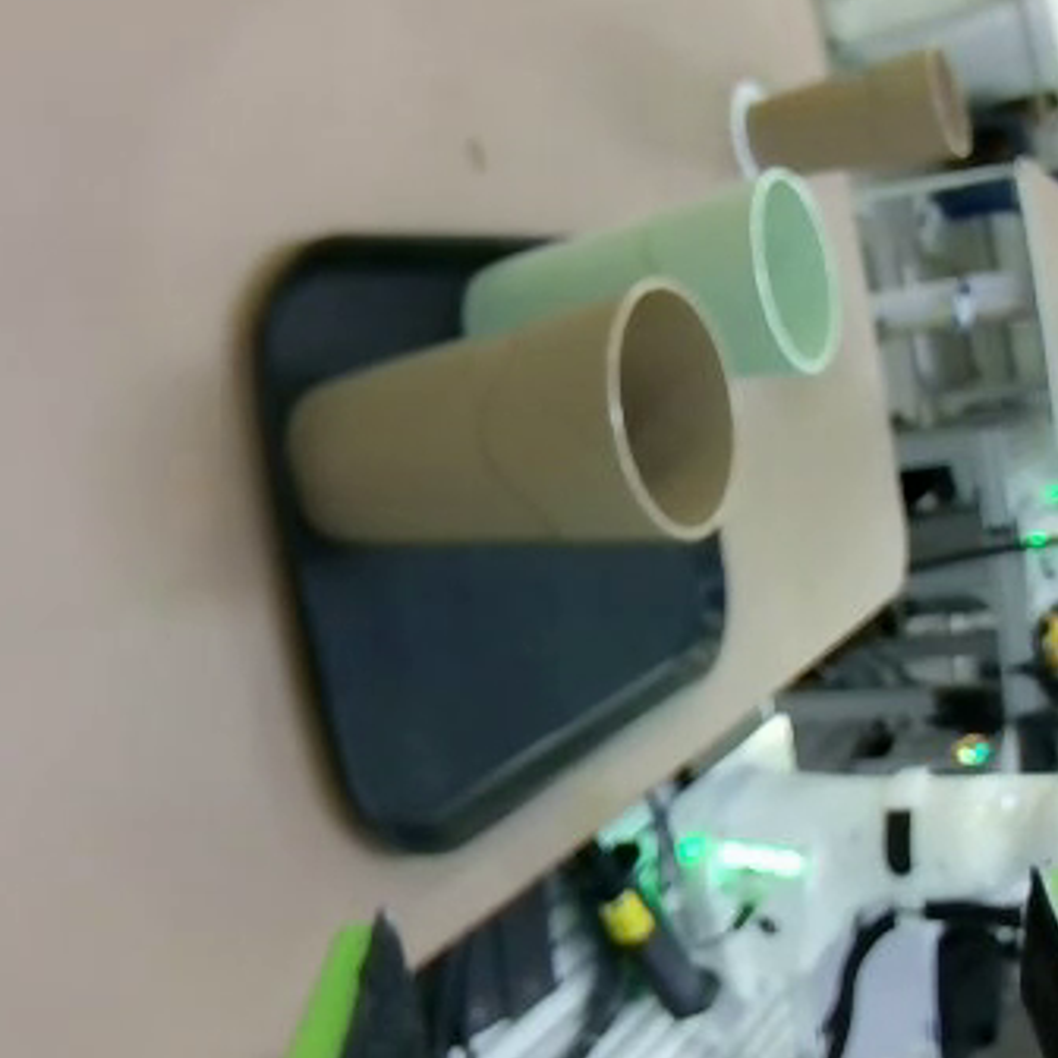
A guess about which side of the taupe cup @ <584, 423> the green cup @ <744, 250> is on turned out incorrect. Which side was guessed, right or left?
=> Left.
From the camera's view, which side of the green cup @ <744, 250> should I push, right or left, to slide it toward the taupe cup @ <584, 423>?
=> Right.
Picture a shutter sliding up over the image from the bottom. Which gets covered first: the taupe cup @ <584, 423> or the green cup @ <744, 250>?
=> The taupe cup.
